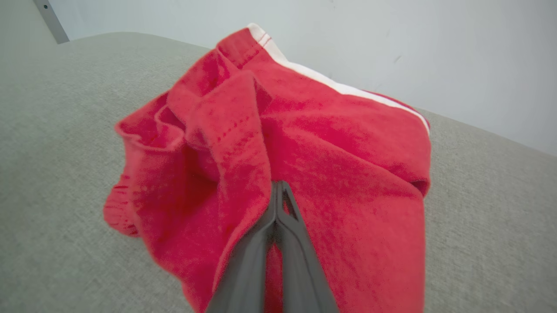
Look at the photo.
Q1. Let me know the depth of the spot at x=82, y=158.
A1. 152mm

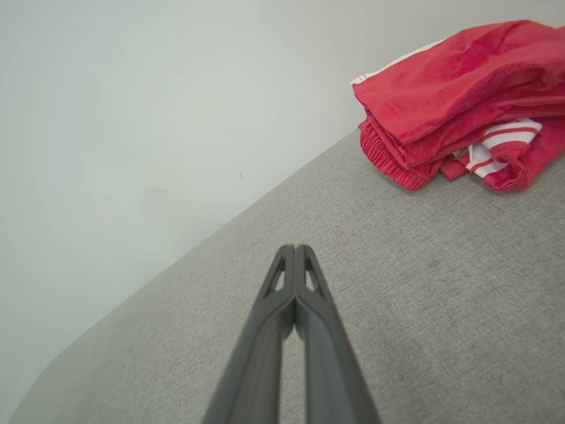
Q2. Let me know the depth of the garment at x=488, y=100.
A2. 170mm

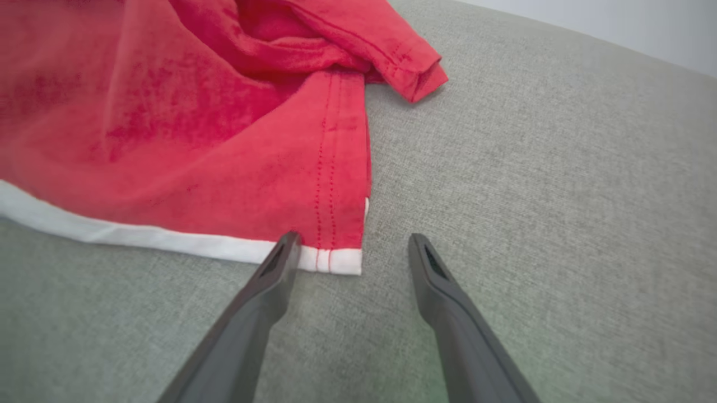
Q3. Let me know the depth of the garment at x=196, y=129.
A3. 120mm

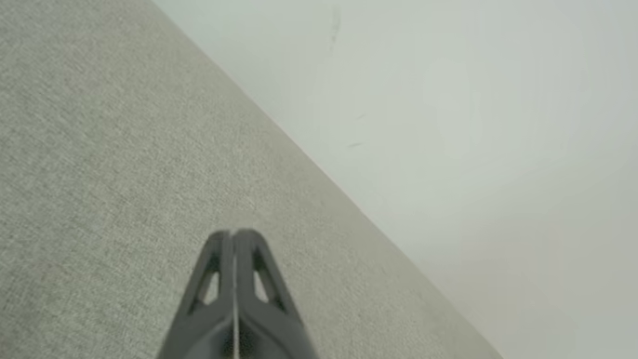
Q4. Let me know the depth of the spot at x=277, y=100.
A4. 647mm

